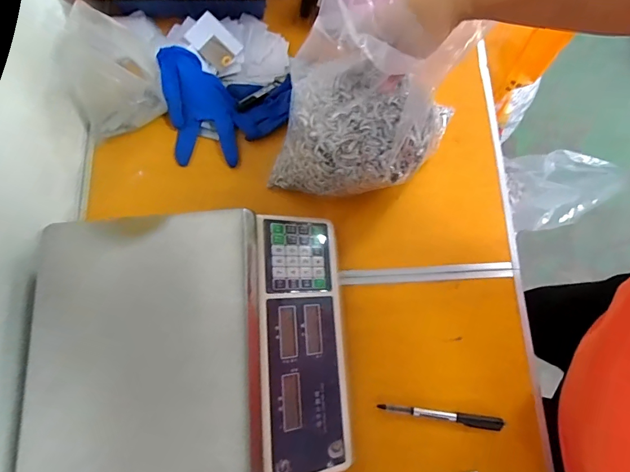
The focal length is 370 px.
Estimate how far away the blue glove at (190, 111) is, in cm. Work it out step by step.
Edges: (164, 47), (187, 164)
Actual size ~ 17.2 cm
Apparent size = sqrt((187 - 164)**2 + (164 - 47)**2) = 119 px
Depth = focal length * actual size / apparent size = 370 * 17.2 / 119 = 53.5 cm
